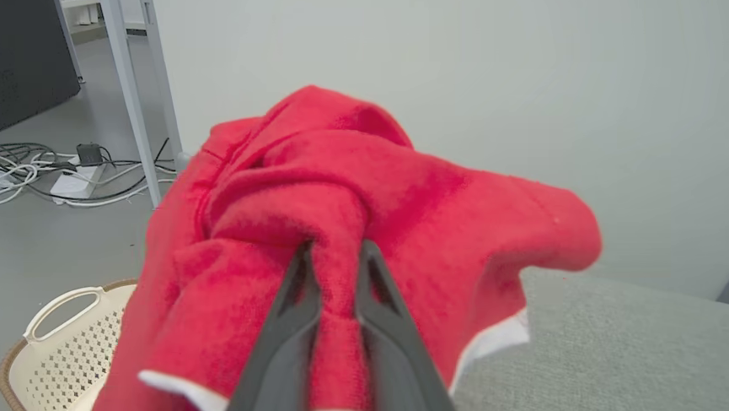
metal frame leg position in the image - (120, 52)
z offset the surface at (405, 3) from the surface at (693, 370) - 0.308 m
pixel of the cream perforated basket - (61, 356)
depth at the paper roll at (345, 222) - paper roll not visible
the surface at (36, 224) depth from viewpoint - 1.040 m
